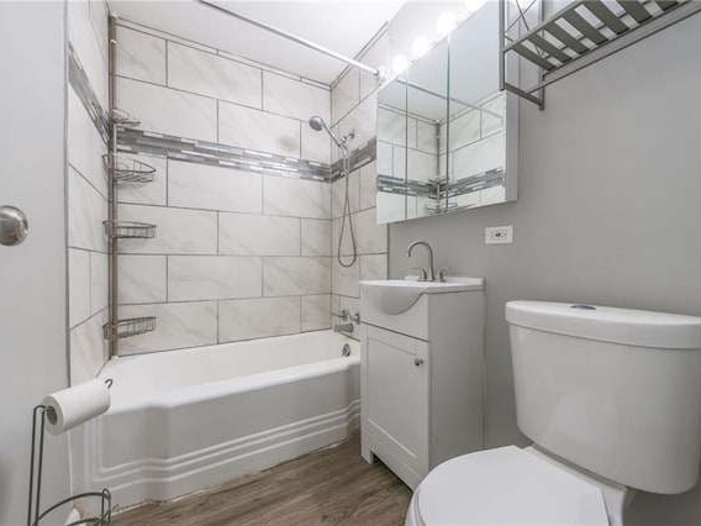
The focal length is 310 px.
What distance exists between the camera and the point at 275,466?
146 cm

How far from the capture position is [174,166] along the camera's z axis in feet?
6.41

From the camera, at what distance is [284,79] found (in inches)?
92.4

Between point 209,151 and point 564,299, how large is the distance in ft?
6.99

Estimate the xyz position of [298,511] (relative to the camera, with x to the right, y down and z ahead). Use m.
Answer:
(-0.20, 0.96, 1.20)

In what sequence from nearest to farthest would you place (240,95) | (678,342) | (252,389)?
(678,342)
(252,389)
(240,95)

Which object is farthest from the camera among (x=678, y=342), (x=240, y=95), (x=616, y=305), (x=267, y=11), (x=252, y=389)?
(x=240, y=95)

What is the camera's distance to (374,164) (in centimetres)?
204

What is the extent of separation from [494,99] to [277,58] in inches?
63.9

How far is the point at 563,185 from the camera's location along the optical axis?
112 centimetres

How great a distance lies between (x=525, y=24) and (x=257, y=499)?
2.12 m

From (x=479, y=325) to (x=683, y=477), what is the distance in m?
0.67

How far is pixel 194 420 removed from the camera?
1297 millimetres

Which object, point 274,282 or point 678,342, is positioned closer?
point 678,342

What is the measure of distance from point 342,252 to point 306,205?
47cm

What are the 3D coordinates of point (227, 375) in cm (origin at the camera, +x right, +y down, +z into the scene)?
(-82, 75, 205)

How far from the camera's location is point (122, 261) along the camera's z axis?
5.94 ft

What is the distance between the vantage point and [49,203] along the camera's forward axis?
0.89m

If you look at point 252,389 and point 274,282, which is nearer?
point 252,389

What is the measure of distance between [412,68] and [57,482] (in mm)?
2285

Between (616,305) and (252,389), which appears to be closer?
(616,305)

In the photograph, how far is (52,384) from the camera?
902 millimetres

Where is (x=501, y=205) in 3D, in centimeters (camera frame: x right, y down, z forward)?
(62, -24, 131)
